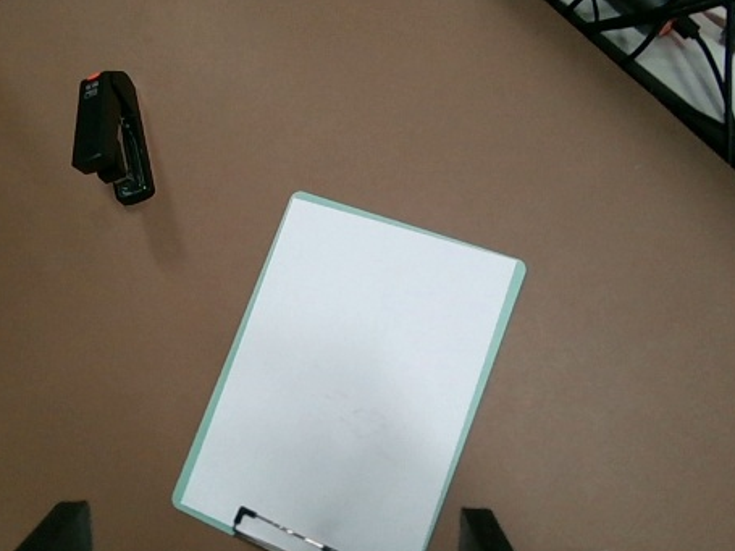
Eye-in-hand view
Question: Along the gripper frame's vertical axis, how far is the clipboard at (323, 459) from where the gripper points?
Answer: 125mm down

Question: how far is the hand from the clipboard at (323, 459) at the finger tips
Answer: 382mm

